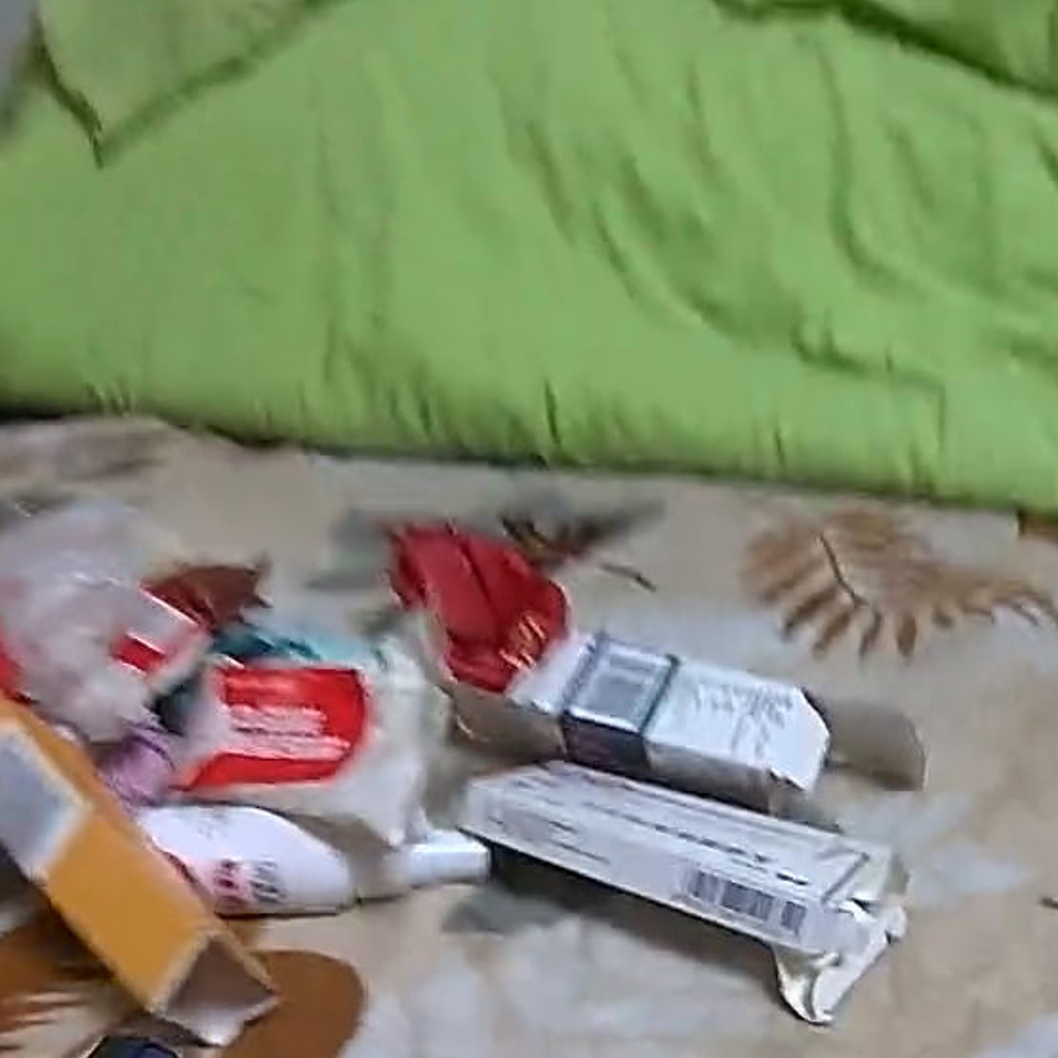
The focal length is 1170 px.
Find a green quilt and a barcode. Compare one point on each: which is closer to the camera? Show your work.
Green quilt: pixel (822, 157), depth: about 65.7 cm
Barcode: pixel (706, 889), depth: about 29.4 cm
Comparison: 29.4 < 65.7
Answer: barcode
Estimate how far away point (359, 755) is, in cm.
30.7
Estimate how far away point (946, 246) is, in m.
0.657
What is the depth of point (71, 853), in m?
0.244
